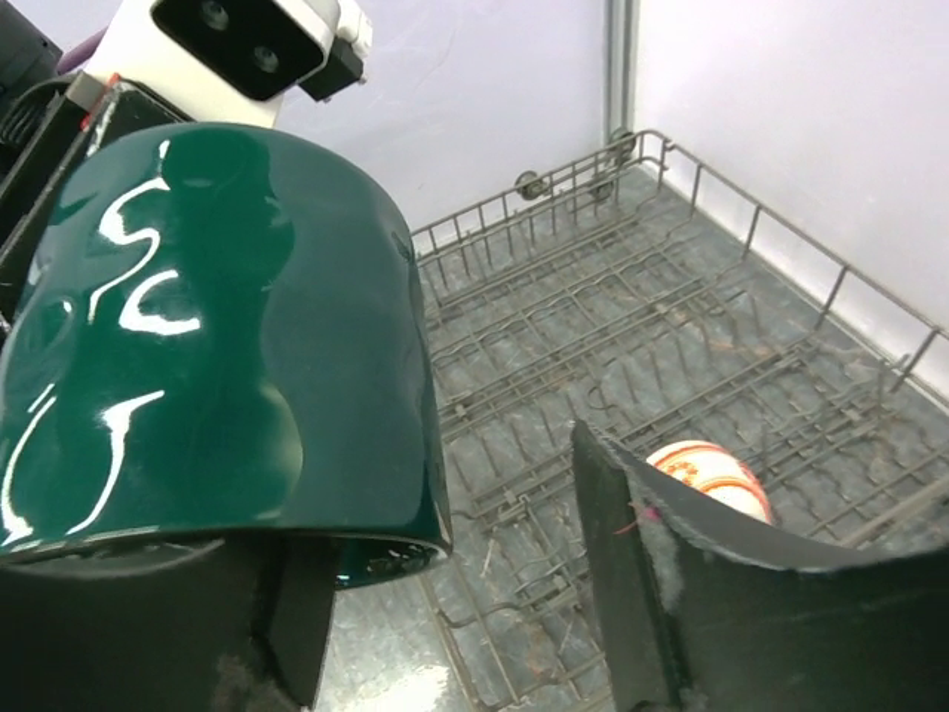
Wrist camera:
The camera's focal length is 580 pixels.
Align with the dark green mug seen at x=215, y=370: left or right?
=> Left.
